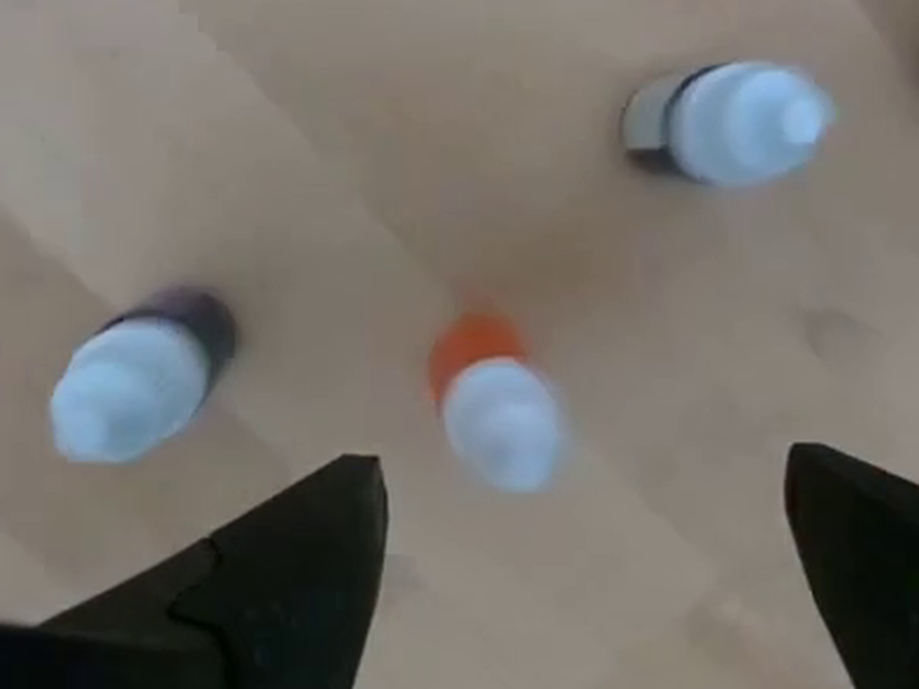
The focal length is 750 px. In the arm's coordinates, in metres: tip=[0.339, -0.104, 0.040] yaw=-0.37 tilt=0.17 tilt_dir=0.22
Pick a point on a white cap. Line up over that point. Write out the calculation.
White cap: pixel (496, 406)
Where the gripper would land: (537, 373)
Error right in the image ≈ -0.013 m
Error up in the image ≈ 0.008 m, after correcting for the viewing angle (in raw pixels, the point is below the landing spot)
Image right, in the arm's axes = (cos(yaw), sin(yaw)) = (cos(-0.37), sin(-0.37)) = (0.932, -0.362)
Image up, in the arm's axes = (-sin(yaw), cos(yaw)) = (0.362, 0.932)
Move = error right · image right + error up · image up = -0.013 · (0.932, -0.362) + 0.008 · (0.362, 0.932) = (-0.009, 0.012) m
Goal = tip + move = (0.339, -0.104) + (-0.009, 0.012) = (0.330, -0.092) m
Length of the move = √((-0.009)² + 0.012²) = 0.015 m
Lined up before the move (within 0.02 m)? 0.015 < 0.02, so yes
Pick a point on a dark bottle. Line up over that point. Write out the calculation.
Dark bottle: pixel (724, 124)
Where the gripper would land: (537, 373)
Error right in the image ≈ 0.020 m
Error up in the image ≈ 0.048 m
Image right, in the arm's axes = (cos(yaw), sin(yaw)) = (cos(-0.37), sin(-0.37)) = (0.932, -0.362)
Image up, in the arm's axes = (-sin(yaw), cos(yaw)) = (0.362, 0.932)
Move = error right · image right + error up · image up = 0.020 · (0.932, -0.362) + 0.048 · (0.362, 0.932) = (0.036, 0.037) m
Goal = tip + move = (0.339, -0.104) + (0.036, 0.037) = (0.375, -0.067) m
Length of the move = √(0.036² + 0.037²) = 0.052 m
Lined up before the move (within 0.02 m)? 0.052 ≥ 0.02, so no
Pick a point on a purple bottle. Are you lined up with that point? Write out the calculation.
Purple bottle: pixel (140, 375)
Where the gripper would land: (537, 373)
Error right in the image ≈ -0.063 m
Error up in the image ≈ 0.014 m
Image right, in the arm's axes = (cos(yaw), sin(yaw)) = (cos(-0.37), sin(-0.37)) = (0.932, -0.362)
Image up, in the arm's axes = (-sin(yaw), cos(yaw)) = (0.362, 0.932)
Move = error right · image right + error up · image up = -0.063 · (0.932, -0.362) + 0.014 · (0.362, 0.932) = (-0.054, 0.036) m
Goal = tip + move = (0.339, -0.104) + (-0.054, 0.036) = (0.285, -0.068) m
Length of the move = √((-0.054)² + 0.036²) = 0.065 m
Lined up (within 0.02 m)? 0.065 ≥ 0.02, so no
